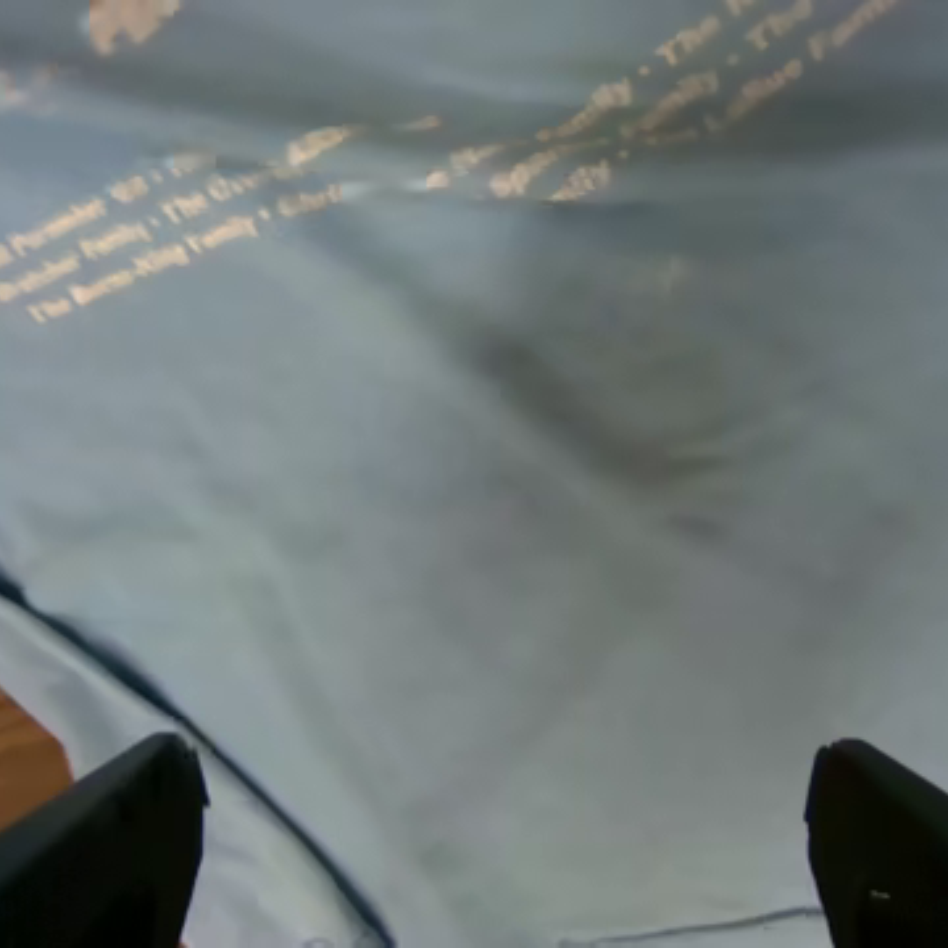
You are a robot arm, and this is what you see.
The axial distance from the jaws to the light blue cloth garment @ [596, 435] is 121mm.
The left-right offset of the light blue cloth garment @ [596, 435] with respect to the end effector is 22mm to the right.
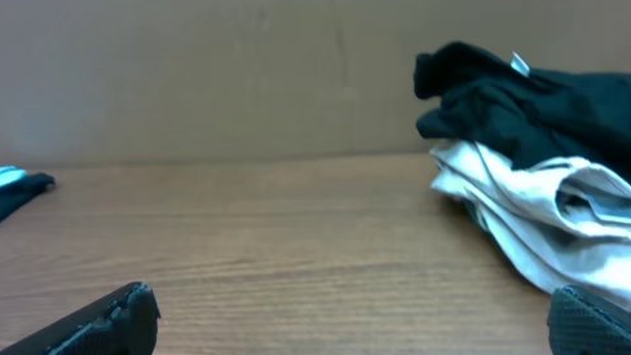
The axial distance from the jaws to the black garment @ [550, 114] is 252mm.
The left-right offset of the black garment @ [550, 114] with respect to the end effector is 160mm to the right.
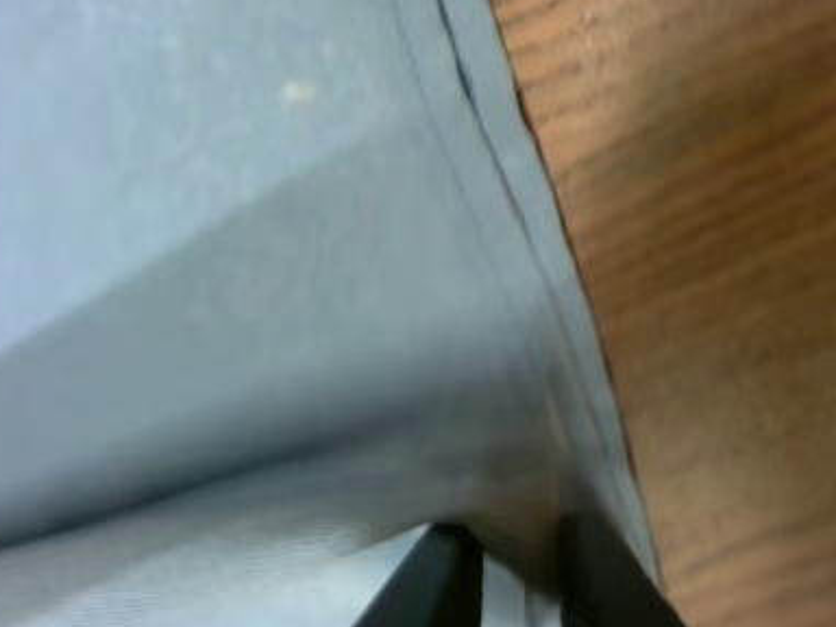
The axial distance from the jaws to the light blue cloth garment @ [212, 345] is 80mm.
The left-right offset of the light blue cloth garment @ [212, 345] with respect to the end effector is 76mm to the left.
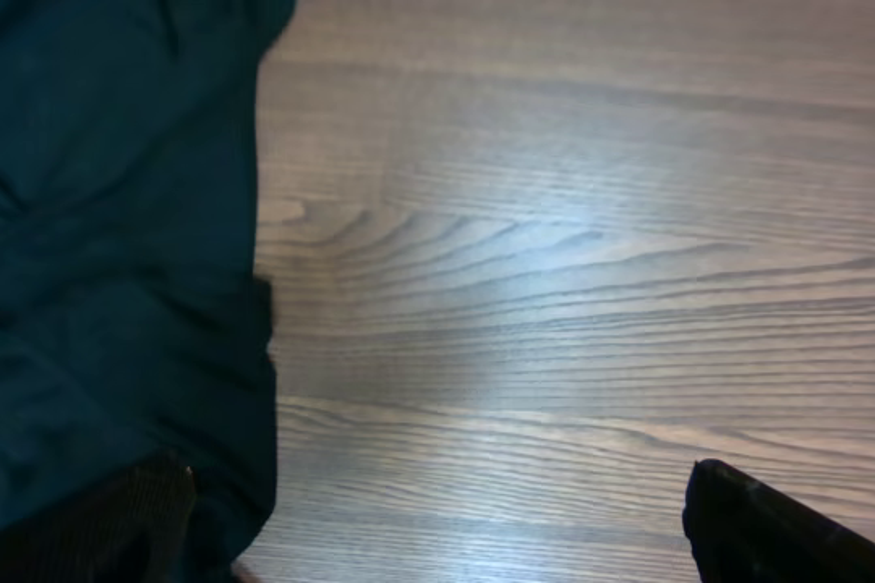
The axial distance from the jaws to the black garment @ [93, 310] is 201mm.
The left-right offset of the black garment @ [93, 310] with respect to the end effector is 204mm to the left.
